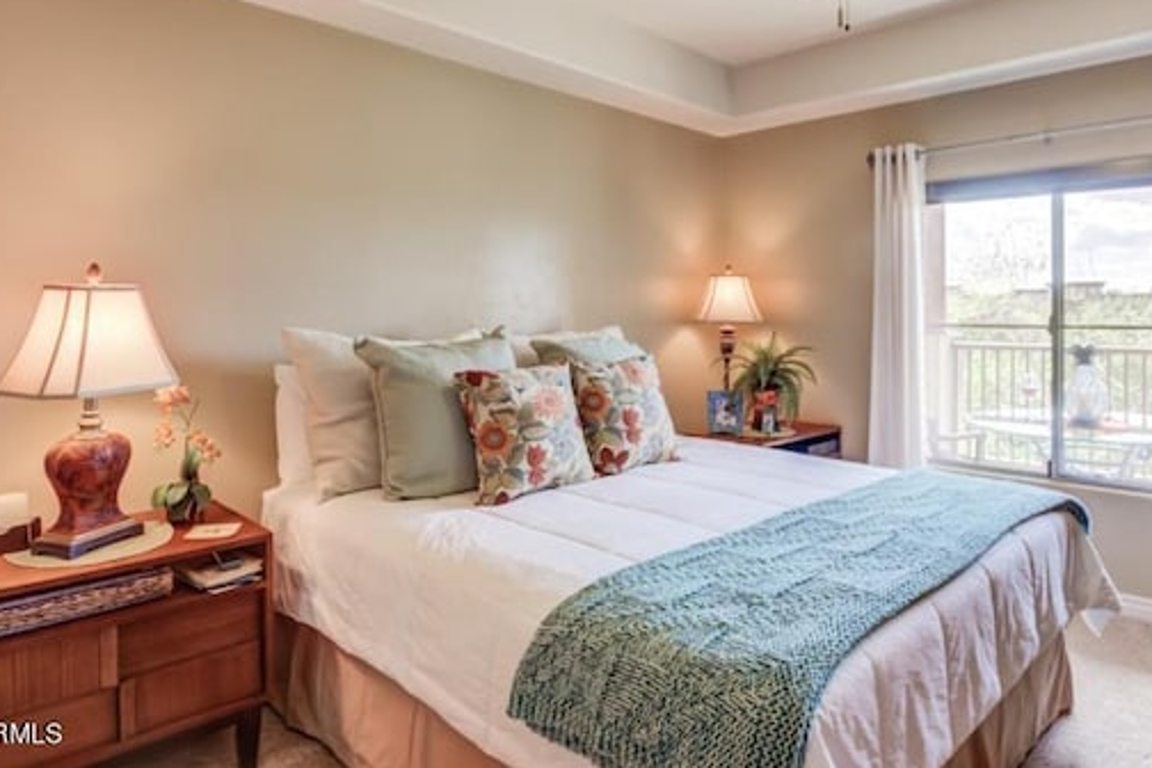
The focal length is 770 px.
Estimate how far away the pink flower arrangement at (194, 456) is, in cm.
223.0
